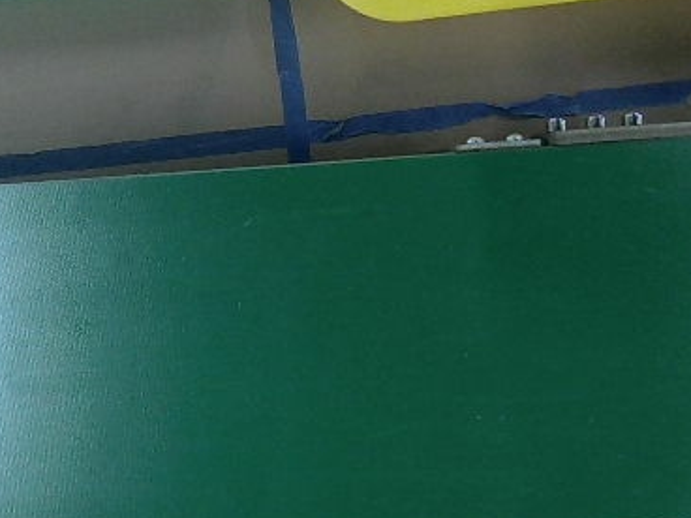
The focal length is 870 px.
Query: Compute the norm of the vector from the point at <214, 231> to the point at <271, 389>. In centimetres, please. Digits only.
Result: 6.3
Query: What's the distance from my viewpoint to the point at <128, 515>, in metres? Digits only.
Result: 0.327
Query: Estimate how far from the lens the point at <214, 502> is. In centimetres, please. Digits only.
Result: 32.9
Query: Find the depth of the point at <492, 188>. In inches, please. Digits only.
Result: 12.8
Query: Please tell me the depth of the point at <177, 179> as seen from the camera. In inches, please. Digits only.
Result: 12.5
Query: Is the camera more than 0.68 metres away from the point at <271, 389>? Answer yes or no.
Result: No
